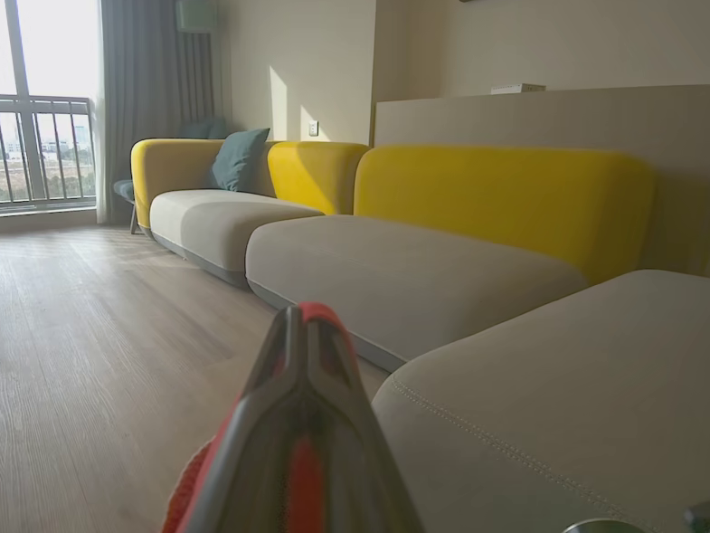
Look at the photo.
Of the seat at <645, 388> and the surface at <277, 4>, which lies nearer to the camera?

The seat at <645, 388> is in front.

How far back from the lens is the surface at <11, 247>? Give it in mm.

Roughly 2438 millimetres.

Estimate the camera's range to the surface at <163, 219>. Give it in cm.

Roughly 242.3 centimetres.

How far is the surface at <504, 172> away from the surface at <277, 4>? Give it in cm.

215.5 centimetres

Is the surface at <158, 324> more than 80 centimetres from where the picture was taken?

yes

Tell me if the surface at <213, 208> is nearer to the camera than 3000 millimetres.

yes

